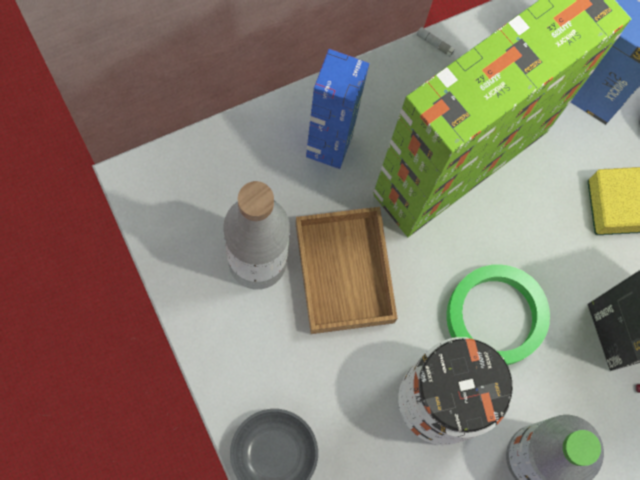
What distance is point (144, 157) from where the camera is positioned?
3.769ft

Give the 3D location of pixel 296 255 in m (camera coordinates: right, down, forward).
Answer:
(-0.024, 0.016, 1.131)

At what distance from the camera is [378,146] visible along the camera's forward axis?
1.16 meters

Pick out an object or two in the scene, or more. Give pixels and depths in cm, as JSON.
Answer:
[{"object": "tray", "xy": [345, 270], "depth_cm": 112.7}]

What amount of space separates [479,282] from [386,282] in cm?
9.5

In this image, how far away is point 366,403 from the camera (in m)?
1.10

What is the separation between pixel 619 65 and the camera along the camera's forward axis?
3.493ft

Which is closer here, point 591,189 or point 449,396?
point 449,396

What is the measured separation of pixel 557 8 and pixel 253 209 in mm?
300

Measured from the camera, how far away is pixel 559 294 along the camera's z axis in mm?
1135

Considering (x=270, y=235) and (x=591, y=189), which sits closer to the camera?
(x=270, y=235)

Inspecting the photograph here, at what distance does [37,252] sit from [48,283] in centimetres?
6.4

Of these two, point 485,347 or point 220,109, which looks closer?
point 485,347

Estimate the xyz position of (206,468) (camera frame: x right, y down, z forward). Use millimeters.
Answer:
(-207, 416, 2000)

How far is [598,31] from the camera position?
90.2cm

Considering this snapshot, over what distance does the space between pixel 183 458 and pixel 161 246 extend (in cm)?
96.3

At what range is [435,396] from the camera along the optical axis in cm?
96.4

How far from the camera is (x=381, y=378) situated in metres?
1.10
